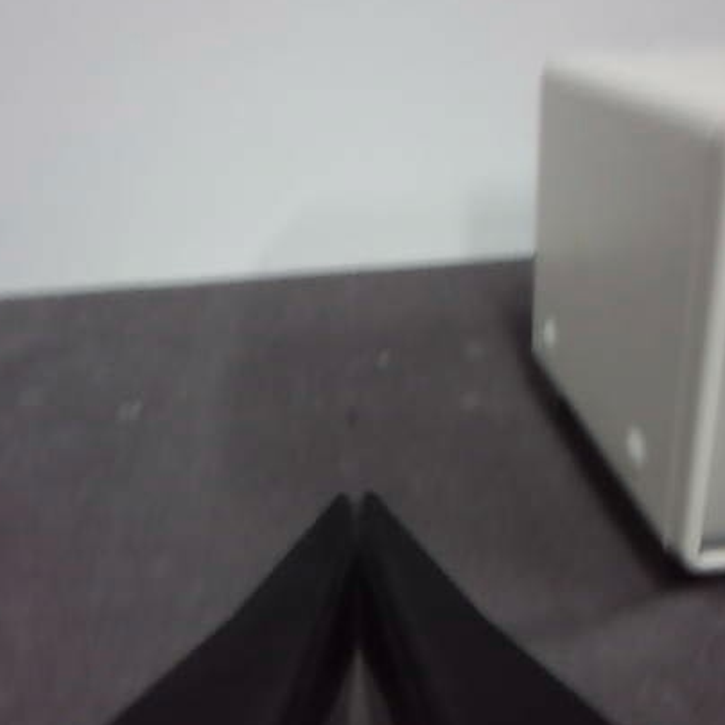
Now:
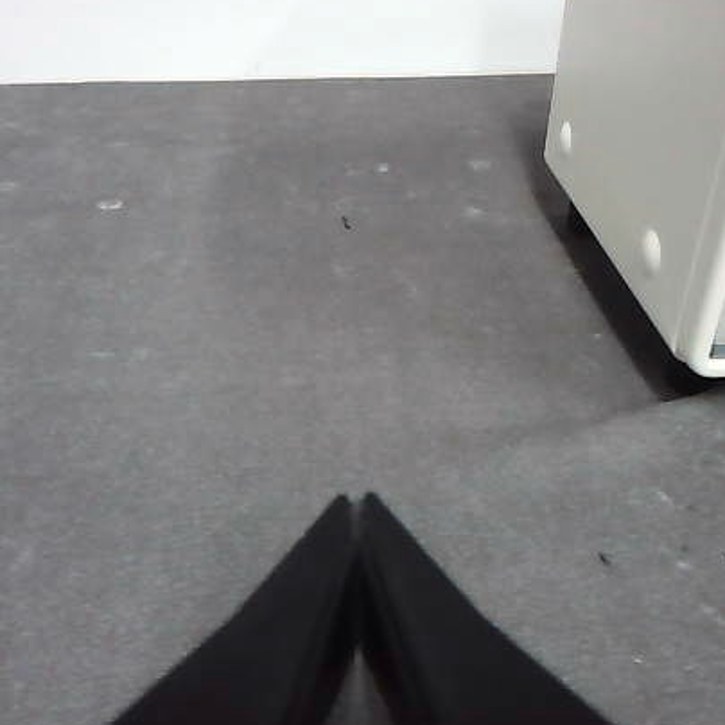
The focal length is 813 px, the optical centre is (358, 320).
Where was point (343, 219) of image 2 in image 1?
[348, 415]
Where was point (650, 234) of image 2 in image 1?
[634, 433]
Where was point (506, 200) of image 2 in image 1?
[501, 387]
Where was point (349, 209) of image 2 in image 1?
[353, 403]
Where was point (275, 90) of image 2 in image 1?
[280, 286]
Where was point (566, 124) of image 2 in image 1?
[548, 324]
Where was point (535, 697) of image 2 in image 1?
on the gripper
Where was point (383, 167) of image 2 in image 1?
[384, 360]
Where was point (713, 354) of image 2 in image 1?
[702, 550]
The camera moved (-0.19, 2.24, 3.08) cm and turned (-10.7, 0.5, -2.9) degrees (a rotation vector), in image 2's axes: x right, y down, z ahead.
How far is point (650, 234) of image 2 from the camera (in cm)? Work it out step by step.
Same point in image 1: (634, 433)
Lens distortion: small
Corrected for the turn = (634, 433) rotated by (10.7, -0.5, 2.9) degrees = (621, 294)
Disparity in y = 294 - 234 = 60 px
Pixels from centre = 294 - 320 = -26 px
Depth = (focal length · move down - pixels from centre · move ahead) / disparity = (813 · 2.24 - (-26) · 3.08) / 60 = (1821.12 - (-80.08)) / 60 = 1901.2 / 60 = 31.7 cm
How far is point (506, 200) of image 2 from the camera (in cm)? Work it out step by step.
Same point in image 1: (501, 387)
Lens distortion: small
Corrected for the turn = (501, 387) rotated by (10.7, -0.5, 2.9) degrees = (494, 242)
Disparity in y = 242 - 200 = 42 px
Pixels from centre = 242 - 320 = -78 px
Depth = (focal length · move down - pixels from centre · move ahead) / disparity = (813 · 2.24 - (-78) · 3.08) / 42 = (1821.12 - (-240.24)) / 42 = 2061.36 / 42 = 49.1 cm
